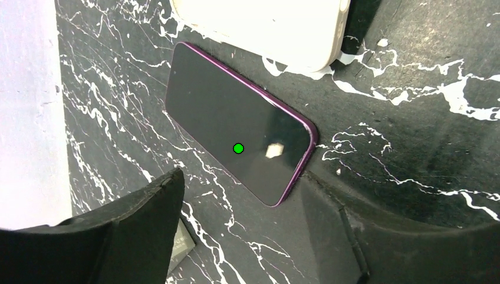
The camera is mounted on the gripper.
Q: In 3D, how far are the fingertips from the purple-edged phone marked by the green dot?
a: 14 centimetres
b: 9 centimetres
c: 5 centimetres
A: c: 5 centimetres
